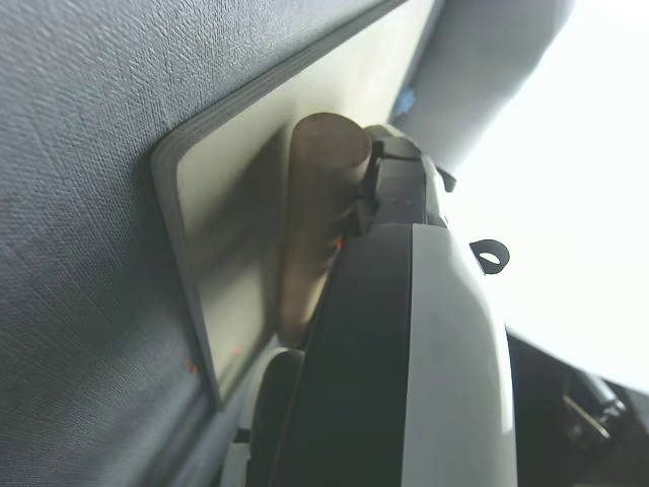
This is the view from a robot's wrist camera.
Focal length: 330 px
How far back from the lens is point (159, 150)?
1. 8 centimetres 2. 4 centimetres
1. 8 centimetres
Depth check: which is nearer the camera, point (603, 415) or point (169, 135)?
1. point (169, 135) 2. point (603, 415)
1. point (169, 135)
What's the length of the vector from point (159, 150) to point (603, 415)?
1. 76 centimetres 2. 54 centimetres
2. 54 centimetres
